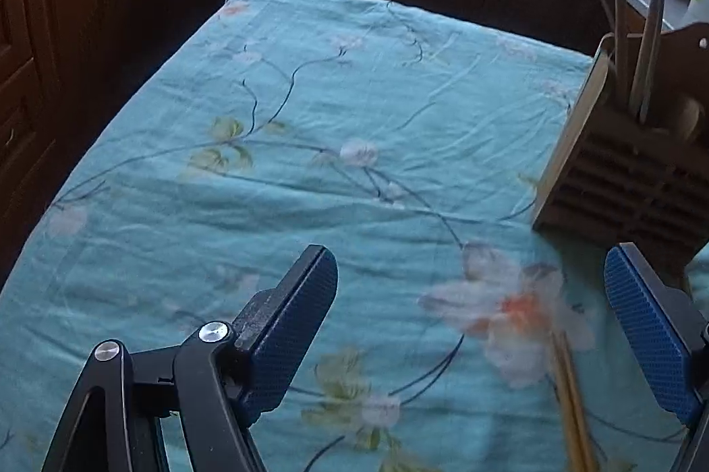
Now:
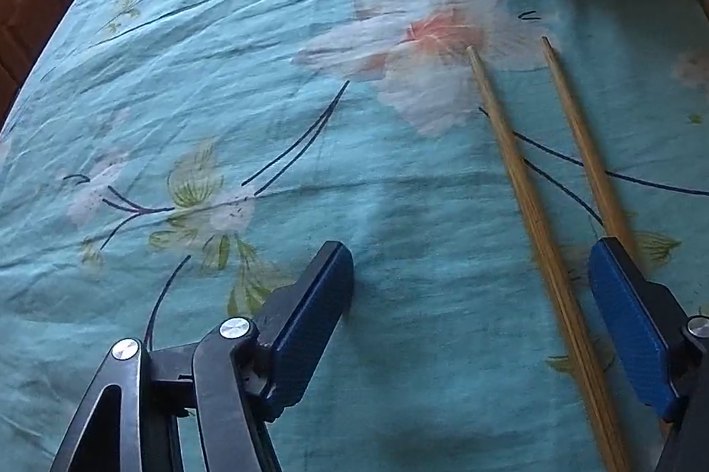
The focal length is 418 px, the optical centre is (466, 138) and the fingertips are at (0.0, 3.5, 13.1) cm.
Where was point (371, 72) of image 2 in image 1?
[478, 332]
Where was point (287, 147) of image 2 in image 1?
[421, 374]
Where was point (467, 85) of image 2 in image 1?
[541, 358]
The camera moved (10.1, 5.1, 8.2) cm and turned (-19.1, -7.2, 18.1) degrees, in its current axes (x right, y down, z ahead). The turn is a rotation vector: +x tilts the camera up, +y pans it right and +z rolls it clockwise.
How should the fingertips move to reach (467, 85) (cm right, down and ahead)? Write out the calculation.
In image 1: (541, 358)
Lens distortion: too large to triangulate
Estimated depth ≈ 16.2 cm
Right of the camera = (x − centre x) × depth ÷ focal length = (467 − 466) × 16.2 ÷ 418 = 0.0 cm
Down from the camera = (y − centre y) × depth ÷ focal length = (85 − 138) × 16.2 ÷ 418 = -2.1 cm
From the fingertips = (right, down, depth) − fingertips = (0.0, -2.1, 16.2) − (0.0, 3.5, 13.1) = (0.0, -5.6, 3.1) cm
Would closing now pinch that exact spot? no
